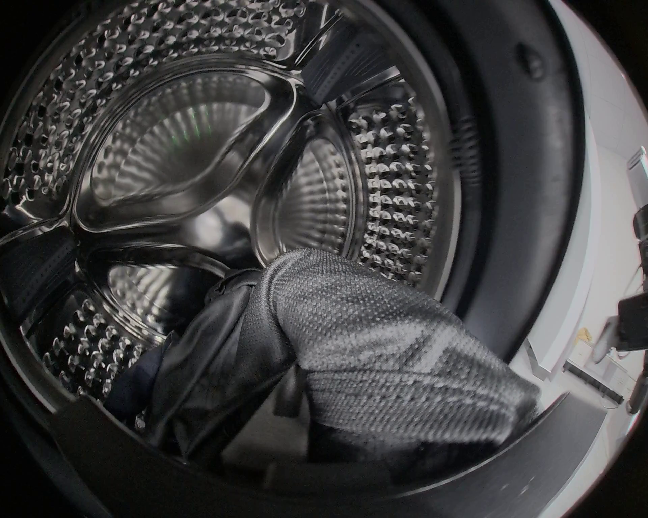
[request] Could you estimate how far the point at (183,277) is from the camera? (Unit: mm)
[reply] 215 millimetres
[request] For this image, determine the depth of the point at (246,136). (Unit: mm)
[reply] 188 millimetres
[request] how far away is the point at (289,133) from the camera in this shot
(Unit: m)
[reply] 0.214 metres
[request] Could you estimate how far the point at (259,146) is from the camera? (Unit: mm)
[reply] 199 millimetres
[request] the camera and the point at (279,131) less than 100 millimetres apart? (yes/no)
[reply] no
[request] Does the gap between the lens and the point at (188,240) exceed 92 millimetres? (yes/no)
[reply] yes
